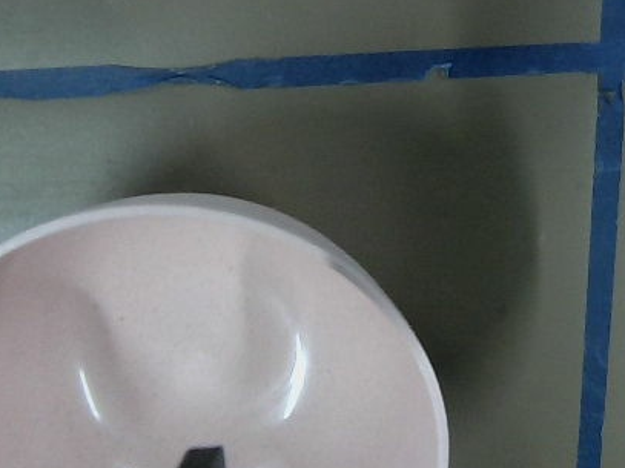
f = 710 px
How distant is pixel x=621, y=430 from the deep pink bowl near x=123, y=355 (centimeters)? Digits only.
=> 19.2
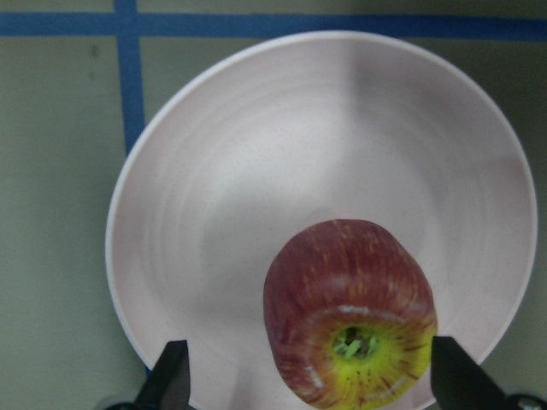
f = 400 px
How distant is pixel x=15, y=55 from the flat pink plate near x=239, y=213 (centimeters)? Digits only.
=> 12.2
